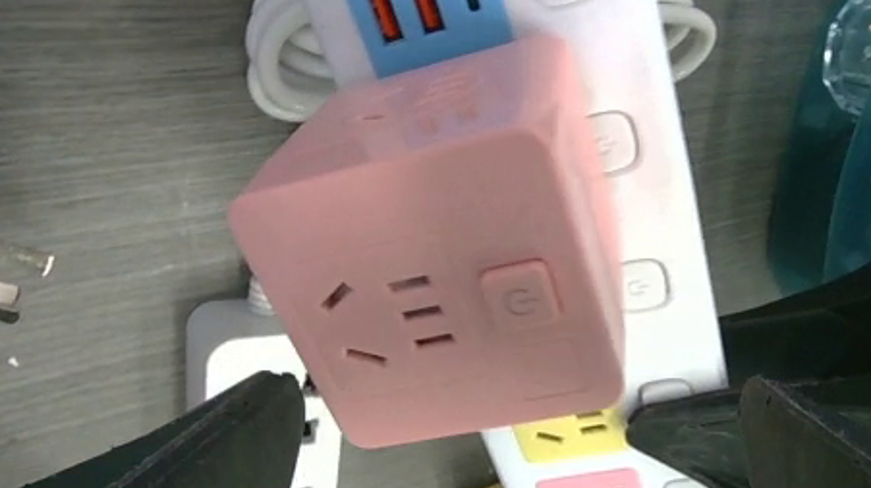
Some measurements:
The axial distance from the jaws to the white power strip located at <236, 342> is 7cm.
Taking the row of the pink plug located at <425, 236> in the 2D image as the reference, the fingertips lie below it.
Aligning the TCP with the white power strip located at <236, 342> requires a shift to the left.
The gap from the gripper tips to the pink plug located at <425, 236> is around 4cm.
